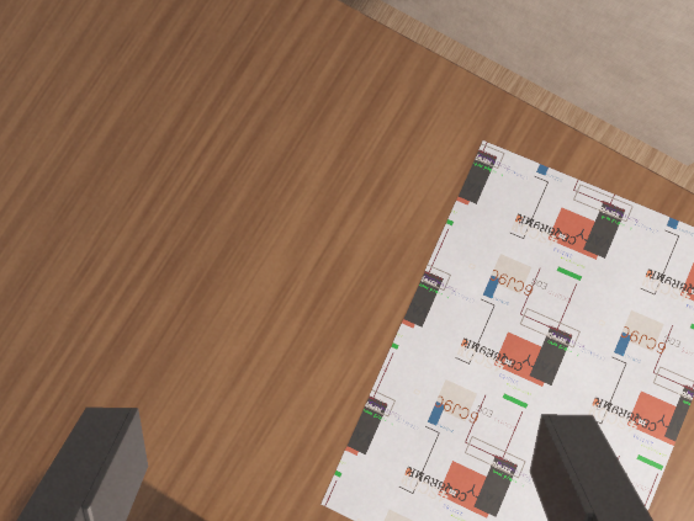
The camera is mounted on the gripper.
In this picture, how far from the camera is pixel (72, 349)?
45.2 cm
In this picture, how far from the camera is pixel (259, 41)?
47.4 cm
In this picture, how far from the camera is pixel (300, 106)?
46.5 cm
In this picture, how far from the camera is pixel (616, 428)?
42.1 cm
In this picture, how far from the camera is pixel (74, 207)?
46.6 cm
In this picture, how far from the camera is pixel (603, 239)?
43.9 cm
